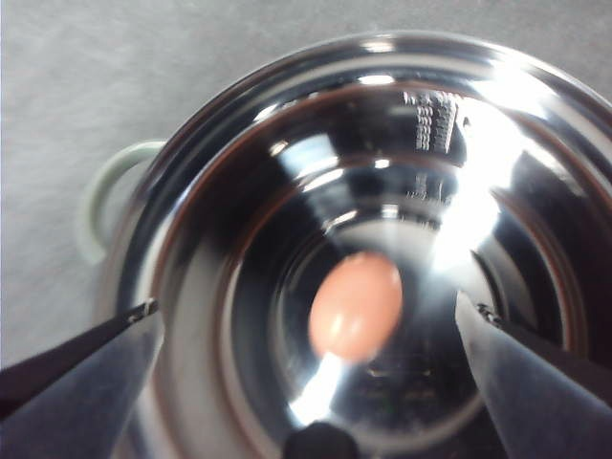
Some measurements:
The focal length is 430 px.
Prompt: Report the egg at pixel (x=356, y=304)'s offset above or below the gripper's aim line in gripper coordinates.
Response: Down by 3.8 centimetres

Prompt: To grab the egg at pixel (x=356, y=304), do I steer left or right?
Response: Right

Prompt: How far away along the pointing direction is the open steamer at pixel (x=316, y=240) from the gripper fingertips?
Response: 13.4 centimetres

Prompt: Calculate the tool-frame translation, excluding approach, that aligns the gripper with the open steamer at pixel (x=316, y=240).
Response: Right by 0.2 centimetres and down by 3.3 centimetres

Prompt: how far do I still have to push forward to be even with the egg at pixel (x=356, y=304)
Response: 6.7 centimetres

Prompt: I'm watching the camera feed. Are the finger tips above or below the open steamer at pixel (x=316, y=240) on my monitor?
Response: Below

